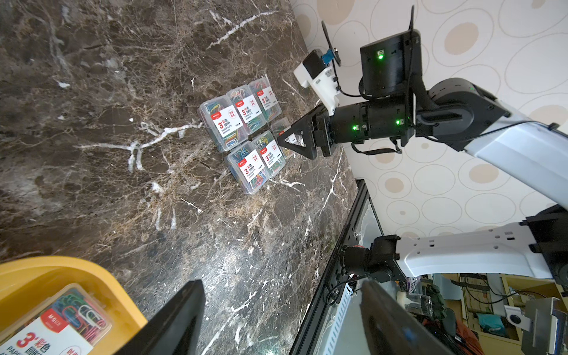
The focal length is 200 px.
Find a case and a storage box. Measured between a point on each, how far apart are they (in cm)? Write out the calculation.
Case: at (259, 85), depth ≈ 35.9 cm
Storage box: at (219, 116), depth ≈ 28.6 cm
Difference across the image ≈ 8.8 cm
Depth difference = 35.9 - 28.6 = 7.3 cm
Total distance = sqrt(difference across the image^2 + depth difference^2) = sqrt(8.8^2 + 7.3^2) = 11.4 cm
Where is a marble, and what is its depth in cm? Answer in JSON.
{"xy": [121, 193], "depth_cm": 21.1}
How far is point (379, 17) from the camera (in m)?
0.51
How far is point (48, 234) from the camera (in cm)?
17.0
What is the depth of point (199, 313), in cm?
9.1
